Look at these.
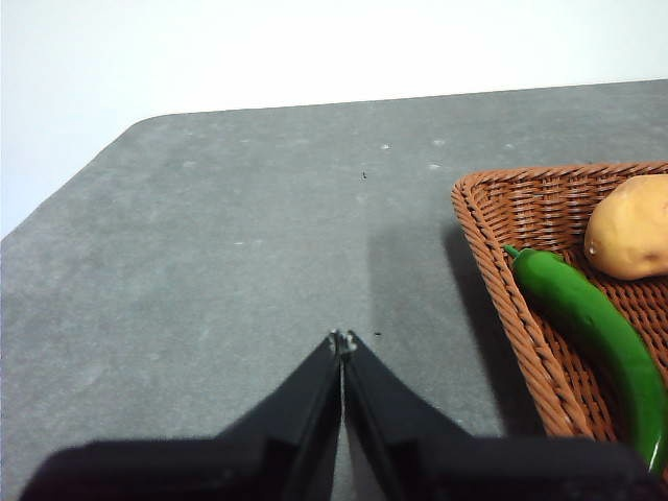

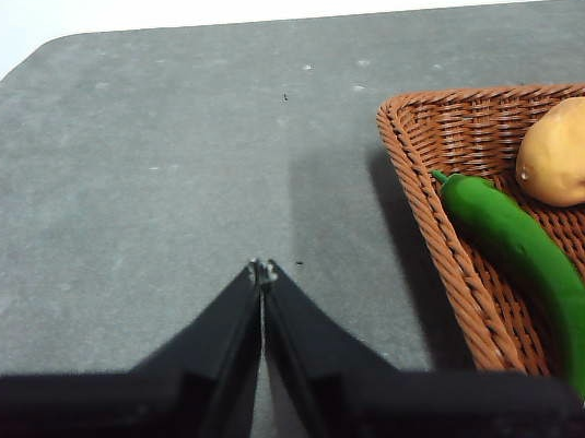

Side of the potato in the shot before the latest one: right.
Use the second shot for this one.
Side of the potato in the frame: right.
